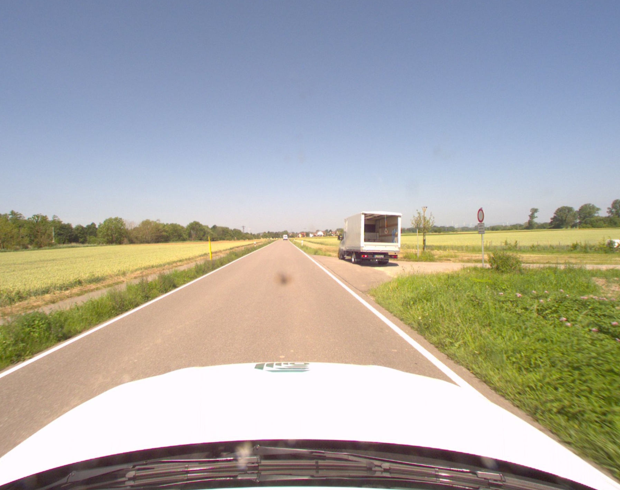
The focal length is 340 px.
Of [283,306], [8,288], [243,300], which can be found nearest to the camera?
[283,306]

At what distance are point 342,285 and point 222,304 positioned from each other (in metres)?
4.14

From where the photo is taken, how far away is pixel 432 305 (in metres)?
6.10

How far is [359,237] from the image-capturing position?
18486 mm

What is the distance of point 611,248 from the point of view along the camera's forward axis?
30.2m

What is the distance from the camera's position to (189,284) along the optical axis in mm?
11576

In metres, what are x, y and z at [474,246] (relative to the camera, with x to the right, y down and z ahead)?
(17.47, 0.14, 38.40)

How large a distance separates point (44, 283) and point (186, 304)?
9.32 m

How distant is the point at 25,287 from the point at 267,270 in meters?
9.51

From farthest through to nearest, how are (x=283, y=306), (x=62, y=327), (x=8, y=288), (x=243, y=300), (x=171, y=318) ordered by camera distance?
(x=8, y=288) → (x=243, y=300) → (x=283, y=306) → (x=171, y=318) → (x=62, y=327)

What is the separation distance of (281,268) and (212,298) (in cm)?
756

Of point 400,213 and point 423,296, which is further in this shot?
point 400,213

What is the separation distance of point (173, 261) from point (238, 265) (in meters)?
10.8

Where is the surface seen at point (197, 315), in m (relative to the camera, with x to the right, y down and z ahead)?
(-2.33, 1.41, 6.71)

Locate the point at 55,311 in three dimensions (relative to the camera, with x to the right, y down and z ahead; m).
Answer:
(-5.00, 1.28, 6.15)

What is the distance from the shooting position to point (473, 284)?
10471 millimetres

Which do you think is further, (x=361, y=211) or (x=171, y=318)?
(x=361, y=211)

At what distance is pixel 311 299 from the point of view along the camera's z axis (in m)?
8.12

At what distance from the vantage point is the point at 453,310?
5715 millimetres

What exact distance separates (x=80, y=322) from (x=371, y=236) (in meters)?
17.9

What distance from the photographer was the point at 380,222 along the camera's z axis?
21665mm

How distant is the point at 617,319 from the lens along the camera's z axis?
571cm

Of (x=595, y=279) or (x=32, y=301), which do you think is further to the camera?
(x=595, y=279)
